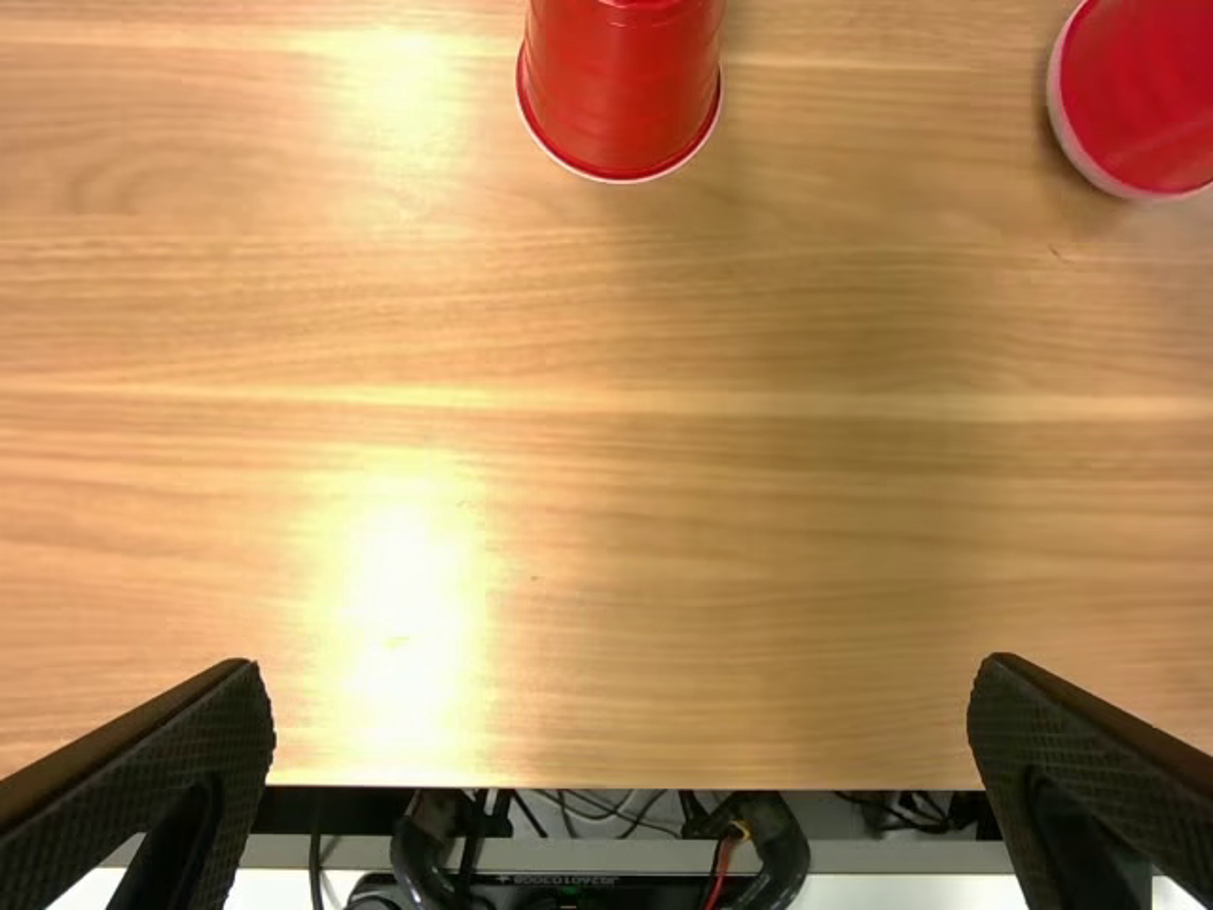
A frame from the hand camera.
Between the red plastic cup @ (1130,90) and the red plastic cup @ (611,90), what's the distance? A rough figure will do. 208 mm
